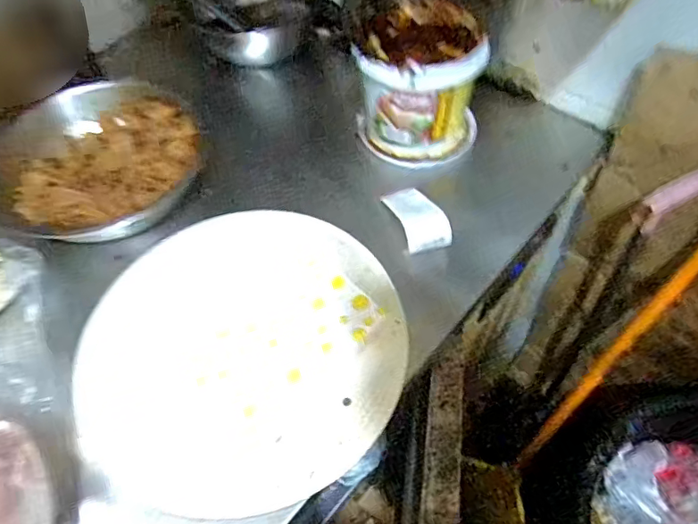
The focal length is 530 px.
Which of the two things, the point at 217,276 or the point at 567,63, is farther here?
the point at 567,63

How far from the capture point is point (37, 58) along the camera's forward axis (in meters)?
0.89

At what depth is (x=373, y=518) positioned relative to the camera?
1177mm

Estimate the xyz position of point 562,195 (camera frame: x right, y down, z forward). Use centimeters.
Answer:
(34.1, -10.7, 85.2)

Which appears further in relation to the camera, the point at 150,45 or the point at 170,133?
the point at 150,45

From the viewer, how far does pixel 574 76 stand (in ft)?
2.53

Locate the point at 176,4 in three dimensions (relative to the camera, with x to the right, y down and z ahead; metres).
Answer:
(-0.299, -0.447, 0.918)

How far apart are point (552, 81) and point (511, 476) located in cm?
74.1

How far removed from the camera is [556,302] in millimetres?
1077

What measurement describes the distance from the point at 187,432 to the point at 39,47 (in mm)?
716

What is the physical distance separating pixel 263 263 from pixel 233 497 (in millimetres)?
269

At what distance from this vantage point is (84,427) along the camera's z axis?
0.54m

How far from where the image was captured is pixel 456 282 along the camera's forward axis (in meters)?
1.00

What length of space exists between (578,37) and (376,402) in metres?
0.57

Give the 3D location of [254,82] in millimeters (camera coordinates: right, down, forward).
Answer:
(-164, -312, 921)

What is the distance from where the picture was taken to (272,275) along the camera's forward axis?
651mm

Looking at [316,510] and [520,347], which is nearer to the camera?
[316,510]

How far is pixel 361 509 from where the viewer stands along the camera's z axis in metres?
1.19

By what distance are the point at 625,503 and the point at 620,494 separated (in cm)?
1.4

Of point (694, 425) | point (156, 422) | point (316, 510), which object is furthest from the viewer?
point (316, 510)

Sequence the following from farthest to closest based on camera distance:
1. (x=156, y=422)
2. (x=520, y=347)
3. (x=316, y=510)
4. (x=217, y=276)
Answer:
(x=520, y=347) → (x=316, y=510) → (x=217, y=276) → (x=156, y=422)

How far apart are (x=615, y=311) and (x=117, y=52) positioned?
0.99 metres

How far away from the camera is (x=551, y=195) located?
0.87 metres
